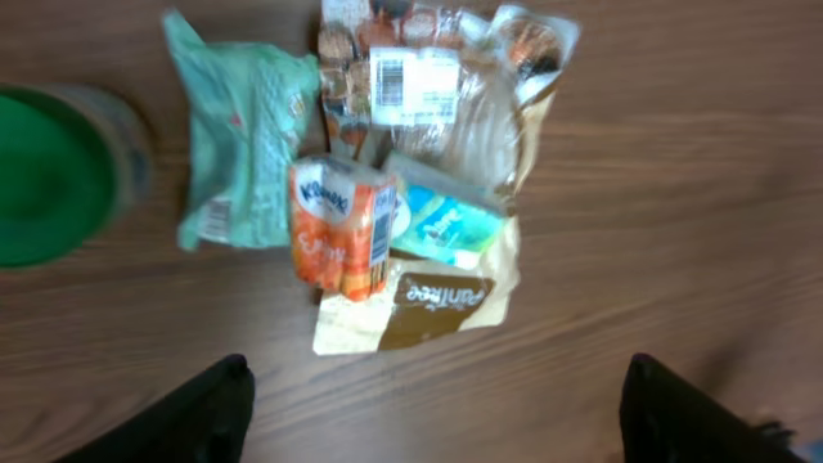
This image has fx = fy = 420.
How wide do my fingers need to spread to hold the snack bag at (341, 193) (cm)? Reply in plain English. The true width of the snack bag at (341, 193) is 5.3 centimeters.
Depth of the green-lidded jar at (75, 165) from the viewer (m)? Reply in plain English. Measured from the camera, the green-lidded jar at (75, 165) is 0.152 meters away.
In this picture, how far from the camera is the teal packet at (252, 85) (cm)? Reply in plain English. Relative to the camera, the teal packet at (252, 85) sits at a depth of 19.8 centimeters.
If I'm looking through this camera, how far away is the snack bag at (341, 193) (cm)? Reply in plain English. Looking through the camera, the snack bag at (341, 193) is about 20.4 centimeters away.
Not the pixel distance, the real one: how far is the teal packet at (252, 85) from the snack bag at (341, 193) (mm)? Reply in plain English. Measured in 3D, the distance from the teal packet at (252, 85) to the snack bag at (341, 193) is 66 millimeters.
